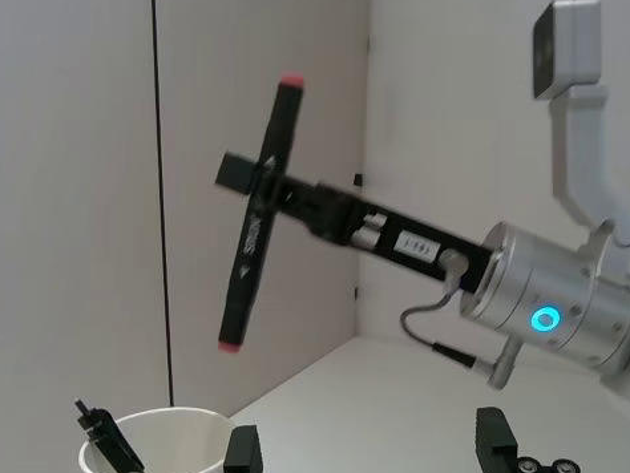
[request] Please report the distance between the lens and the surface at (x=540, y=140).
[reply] 0.707 m
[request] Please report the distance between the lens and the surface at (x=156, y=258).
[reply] 0.467 m
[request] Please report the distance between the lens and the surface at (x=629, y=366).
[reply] 0.263 m
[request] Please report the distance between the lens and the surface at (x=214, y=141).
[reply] 0.524 m
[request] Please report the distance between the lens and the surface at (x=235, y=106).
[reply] 0.549 m
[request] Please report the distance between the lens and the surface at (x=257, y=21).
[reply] 0.568 m
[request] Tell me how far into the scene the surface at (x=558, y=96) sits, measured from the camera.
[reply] 0.270 m
